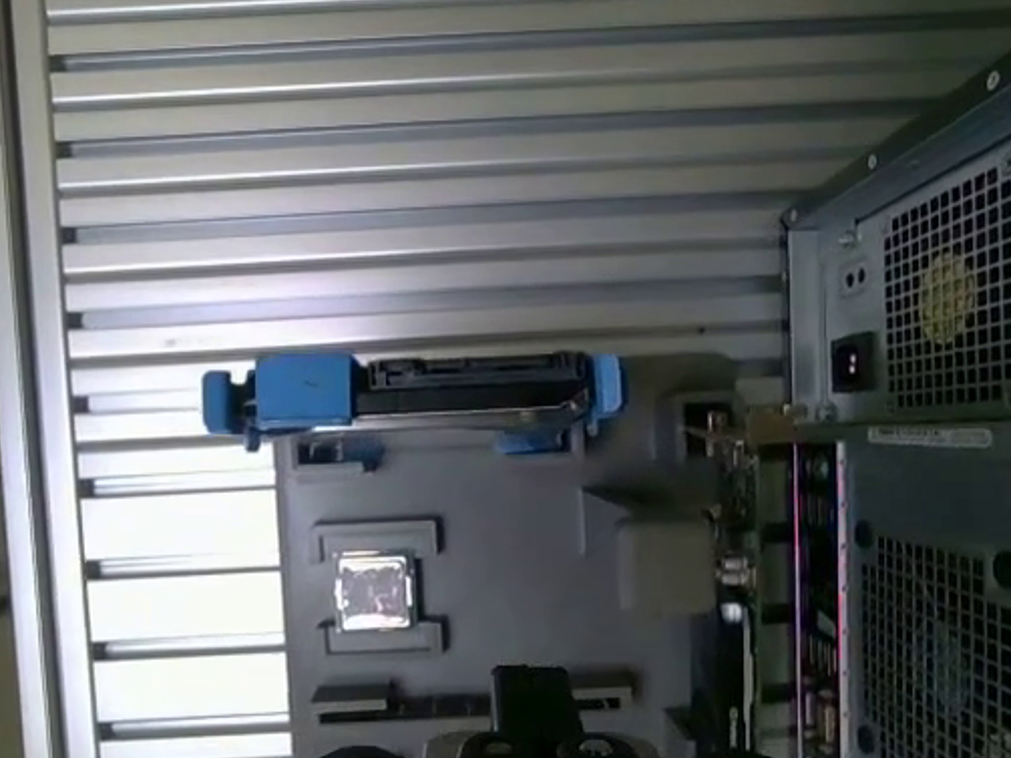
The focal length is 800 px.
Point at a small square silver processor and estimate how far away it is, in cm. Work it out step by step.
Position in the image: (372, 582)
Edges: (336, 592), (415, 592)
Apparent span = 415 − 336 = 79 px
Real span ≈ 3.5 cm
Distance = focal length × real span ÷ apparent span = 800 × 3.5 ÷ 79 = 35.4 cm
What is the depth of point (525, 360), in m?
0.223
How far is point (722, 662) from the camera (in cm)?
30.6
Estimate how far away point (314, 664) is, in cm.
37.2
